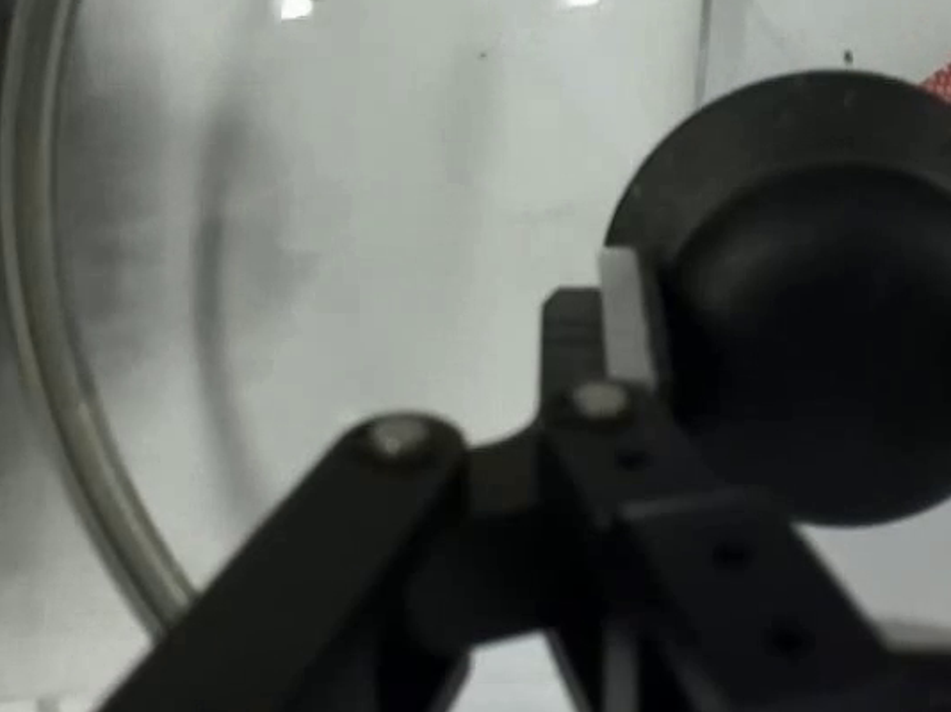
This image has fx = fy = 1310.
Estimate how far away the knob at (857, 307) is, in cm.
16.7
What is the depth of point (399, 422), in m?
0.120
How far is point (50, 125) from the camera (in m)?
0.211
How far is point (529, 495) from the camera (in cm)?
12.1
